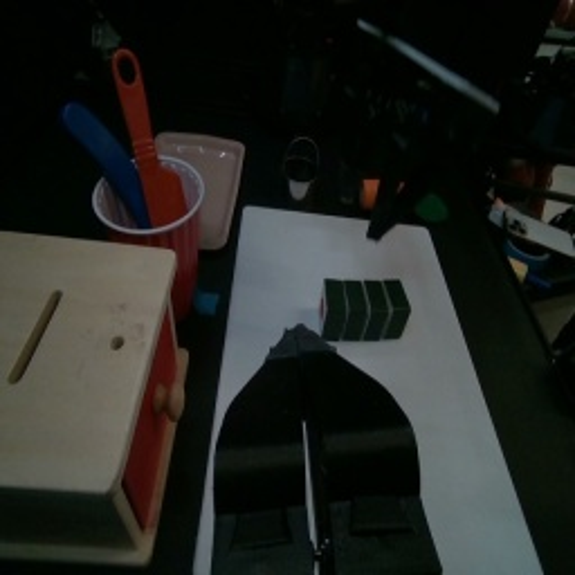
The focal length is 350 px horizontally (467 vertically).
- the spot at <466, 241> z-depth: 501 mm
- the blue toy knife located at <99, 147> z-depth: 293 mm
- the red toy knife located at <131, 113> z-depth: 311 mm
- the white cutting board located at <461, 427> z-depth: 324 mm
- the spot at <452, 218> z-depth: 532 mm
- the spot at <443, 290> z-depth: 434 mm
